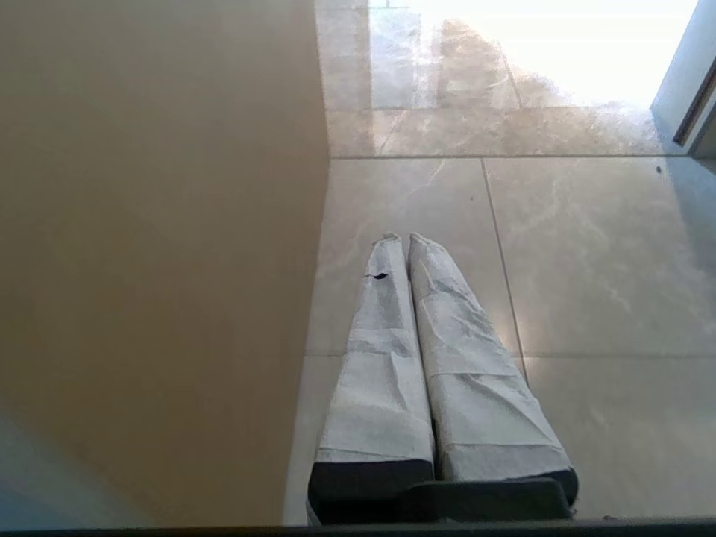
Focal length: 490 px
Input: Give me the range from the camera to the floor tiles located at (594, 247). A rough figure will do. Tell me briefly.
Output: Its depth is about 1.06 meters.
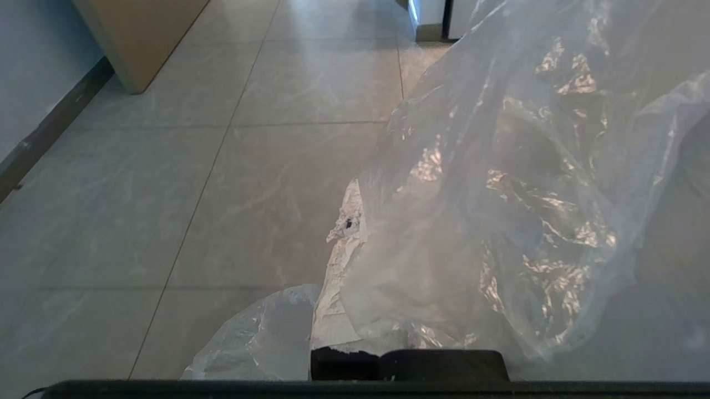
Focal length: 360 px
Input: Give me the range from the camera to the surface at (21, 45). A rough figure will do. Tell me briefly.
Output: Its depth is about 1.13 meters.
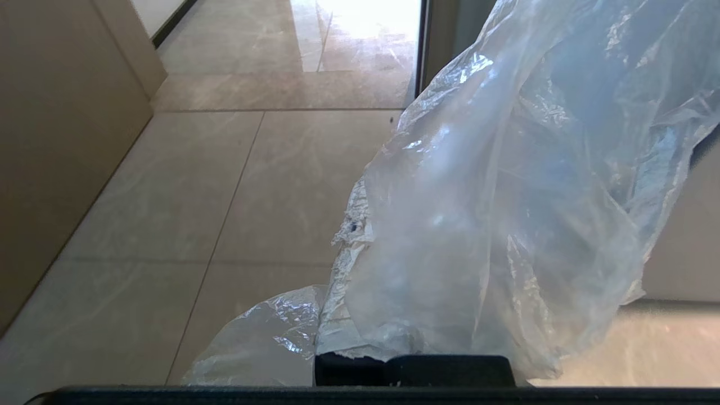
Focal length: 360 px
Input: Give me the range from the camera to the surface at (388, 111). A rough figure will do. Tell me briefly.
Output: Its depth is about 1.25 meters.
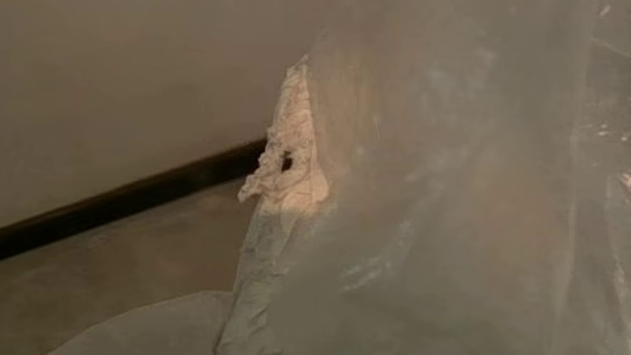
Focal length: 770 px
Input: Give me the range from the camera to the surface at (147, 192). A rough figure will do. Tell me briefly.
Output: Its depth is about 0.91 meters.
